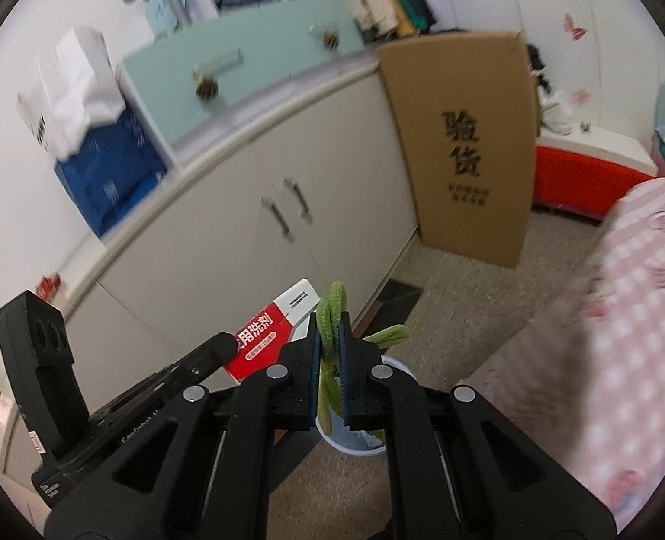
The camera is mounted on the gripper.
In camera coordinates, the surface at (541, 163) has a depth of 79 cm.
From the camera's viewpoint, the closer of the surface at (304, 452) and the surface at (175, 314) is the surface at (175, 314).
The scene depth at the surface at (389, 98) is 72 cm.
The segment joining the surface at (389, 98) and the surface at (541, 163) has a length of 70 cm.
In this photo, of the surface at (253, 99) and the surface at (112, 162), the more distant one is the surface at (253, 99).
Looking through the camera, the surface at (201, 303) is about 48 cm away.
A string stretched from the surface at (253, 99) to the surface at (304, 452) would measure 102 cm.
